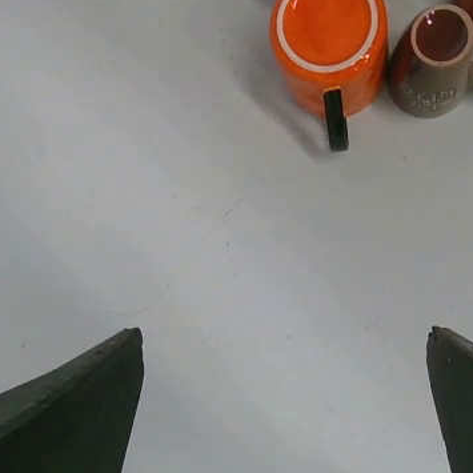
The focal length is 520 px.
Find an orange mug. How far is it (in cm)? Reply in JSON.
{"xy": [329, 13], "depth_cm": 35.9}
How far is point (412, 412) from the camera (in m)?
0.441
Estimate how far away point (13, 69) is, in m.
0.483
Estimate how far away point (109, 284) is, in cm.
47.8
